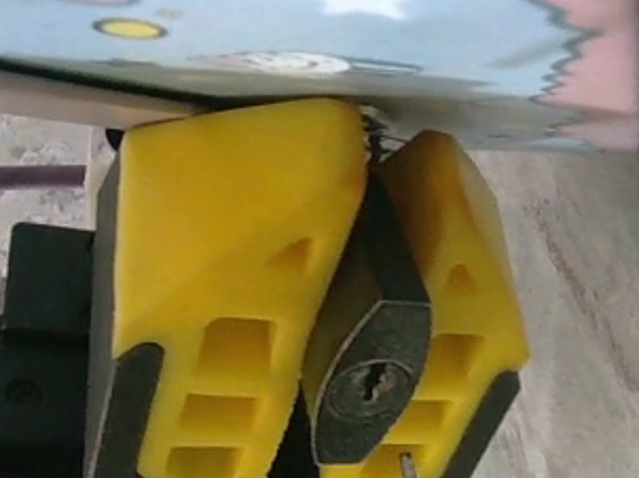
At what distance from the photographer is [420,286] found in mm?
104

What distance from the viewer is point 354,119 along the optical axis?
0.355ft

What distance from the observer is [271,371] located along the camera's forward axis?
11.5cm

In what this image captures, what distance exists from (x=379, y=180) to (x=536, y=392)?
27.2 cm

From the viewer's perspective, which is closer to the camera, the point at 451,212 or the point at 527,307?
the point at 451,212

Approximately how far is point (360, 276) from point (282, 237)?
1.1 cm

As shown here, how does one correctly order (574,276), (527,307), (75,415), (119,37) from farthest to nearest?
(527,307)
(574,276)
(75,415)
(119,37)

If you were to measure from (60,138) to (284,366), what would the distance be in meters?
0.62

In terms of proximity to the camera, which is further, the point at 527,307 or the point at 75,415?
the point at 527,307

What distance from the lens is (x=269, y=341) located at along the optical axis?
0.11 meters

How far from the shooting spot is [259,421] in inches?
4.76

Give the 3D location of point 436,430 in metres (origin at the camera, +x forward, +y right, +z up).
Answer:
(0.131, 0.019, -0.031)

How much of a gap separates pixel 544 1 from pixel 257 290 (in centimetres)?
5.2

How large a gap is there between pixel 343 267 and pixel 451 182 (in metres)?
0.02

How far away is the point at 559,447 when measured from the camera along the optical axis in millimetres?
334

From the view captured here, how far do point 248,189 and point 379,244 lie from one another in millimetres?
18

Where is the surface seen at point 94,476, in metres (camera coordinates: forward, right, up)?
(0.121, -0.032, -0.034)

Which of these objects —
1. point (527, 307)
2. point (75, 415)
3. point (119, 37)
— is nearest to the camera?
point (119, 37)

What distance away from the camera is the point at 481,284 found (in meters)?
0.12

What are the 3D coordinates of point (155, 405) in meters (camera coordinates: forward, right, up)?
(0.114, -0.022, -0.023)

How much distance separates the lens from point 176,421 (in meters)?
0.12

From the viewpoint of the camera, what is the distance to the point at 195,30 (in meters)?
0.08

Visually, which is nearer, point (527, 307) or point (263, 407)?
point (263, 407)
